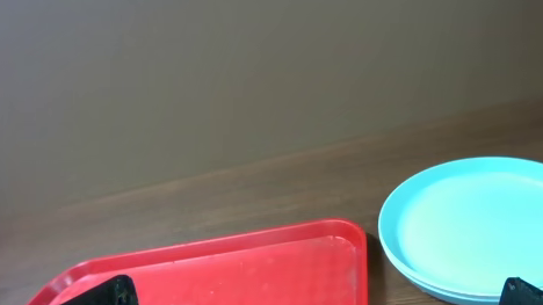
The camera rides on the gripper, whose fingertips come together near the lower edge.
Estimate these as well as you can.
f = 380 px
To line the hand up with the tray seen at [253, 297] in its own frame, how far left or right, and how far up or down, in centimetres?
Shift 6.5 centimetres to the left and 21.1 centimetres down.
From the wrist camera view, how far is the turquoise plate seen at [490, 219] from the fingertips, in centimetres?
approx 32.5 centimetres
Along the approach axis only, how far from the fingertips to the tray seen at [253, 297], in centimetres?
Estimated 20.9 centimetres.
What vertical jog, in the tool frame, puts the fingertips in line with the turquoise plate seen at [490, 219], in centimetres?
You'd move 13.9 centimetres down.
